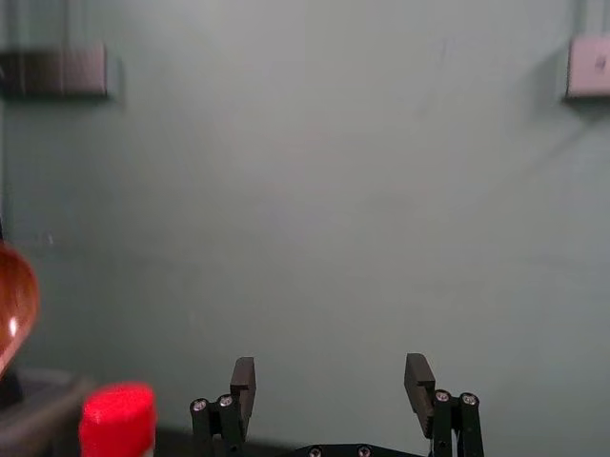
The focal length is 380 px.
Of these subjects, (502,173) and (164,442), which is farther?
(502,173)

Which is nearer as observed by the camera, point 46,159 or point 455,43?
point 455,43

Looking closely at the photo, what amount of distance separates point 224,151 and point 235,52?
0.611ft

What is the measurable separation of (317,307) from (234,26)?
550 millimetres

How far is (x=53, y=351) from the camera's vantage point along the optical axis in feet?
2.62

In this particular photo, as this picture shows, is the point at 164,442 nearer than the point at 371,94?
Yes

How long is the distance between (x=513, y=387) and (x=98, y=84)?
36.92 inches

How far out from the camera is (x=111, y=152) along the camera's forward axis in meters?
0.75

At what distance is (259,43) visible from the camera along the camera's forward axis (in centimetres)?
69.3

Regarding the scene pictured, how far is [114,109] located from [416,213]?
2.044 ft

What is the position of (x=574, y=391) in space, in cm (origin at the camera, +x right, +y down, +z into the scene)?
(46.5, 28.0, 64.1)

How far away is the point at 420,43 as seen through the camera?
64.8cm

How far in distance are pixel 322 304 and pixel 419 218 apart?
237 mm

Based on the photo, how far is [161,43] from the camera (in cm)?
72.4

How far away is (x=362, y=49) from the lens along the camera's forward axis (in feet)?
2.18

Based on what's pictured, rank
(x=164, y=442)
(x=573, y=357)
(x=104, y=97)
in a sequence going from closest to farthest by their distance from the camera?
1. (x=164, y=442)
2. (x=573, y=357)
3. (x=104, y=97)

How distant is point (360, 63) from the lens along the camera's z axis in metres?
0.67

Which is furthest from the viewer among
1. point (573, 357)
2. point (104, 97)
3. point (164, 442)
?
point (104, 97)

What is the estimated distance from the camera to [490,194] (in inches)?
25.34

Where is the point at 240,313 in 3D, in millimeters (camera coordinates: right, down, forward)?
(-124, 164, 730)

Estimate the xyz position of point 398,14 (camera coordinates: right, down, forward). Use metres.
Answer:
(0.165, -0.376, 0.651)

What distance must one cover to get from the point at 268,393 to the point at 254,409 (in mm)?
46

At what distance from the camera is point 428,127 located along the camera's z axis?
0.65 meters
